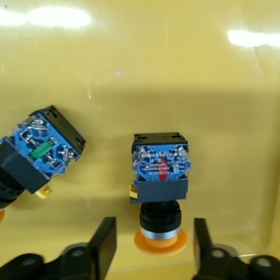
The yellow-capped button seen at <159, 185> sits 3 centimetres from the gripper's fingertips.
